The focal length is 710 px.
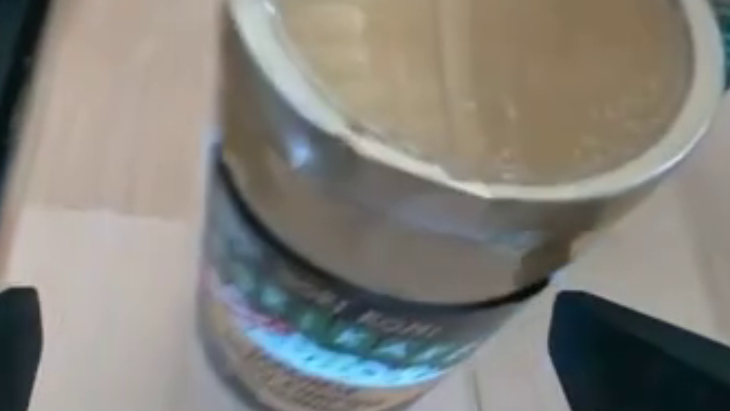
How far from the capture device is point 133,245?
17.8 cm

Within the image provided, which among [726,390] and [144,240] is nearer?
[726,390]

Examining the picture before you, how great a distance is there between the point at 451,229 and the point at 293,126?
19 mm

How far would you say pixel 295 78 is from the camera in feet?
0.23

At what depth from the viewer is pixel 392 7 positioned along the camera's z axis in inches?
3.35

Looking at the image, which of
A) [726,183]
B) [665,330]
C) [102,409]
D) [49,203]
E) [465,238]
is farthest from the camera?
[726,183]

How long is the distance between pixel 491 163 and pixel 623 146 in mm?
16

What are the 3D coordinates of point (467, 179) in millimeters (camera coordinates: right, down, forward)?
(9, -3, 71)

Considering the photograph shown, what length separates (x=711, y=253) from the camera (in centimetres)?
21.9

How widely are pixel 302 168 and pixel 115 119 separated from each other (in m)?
0.14

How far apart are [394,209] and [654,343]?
0.04 m

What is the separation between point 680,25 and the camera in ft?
0.30

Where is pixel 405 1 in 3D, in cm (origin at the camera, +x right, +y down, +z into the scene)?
(0.4, -2.4, 8.6)

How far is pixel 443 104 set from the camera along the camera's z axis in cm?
7.8

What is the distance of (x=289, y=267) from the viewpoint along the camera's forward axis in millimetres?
92

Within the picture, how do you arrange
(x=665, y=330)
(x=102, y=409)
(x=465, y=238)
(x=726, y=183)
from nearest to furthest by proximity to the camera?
(x=465, y=238)
(x=665, y=330)
(x=102, y=409)
(x=726, y=183)

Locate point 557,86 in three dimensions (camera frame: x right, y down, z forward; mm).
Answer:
(21, -13, 85)

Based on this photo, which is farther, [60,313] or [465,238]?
[60,313]

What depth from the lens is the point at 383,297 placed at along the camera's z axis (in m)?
0.09

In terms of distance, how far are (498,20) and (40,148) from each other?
144mm

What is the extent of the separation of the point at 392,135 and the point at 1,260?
0.14 meters

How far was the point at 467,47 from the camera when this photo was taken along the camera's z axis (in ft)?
0.28
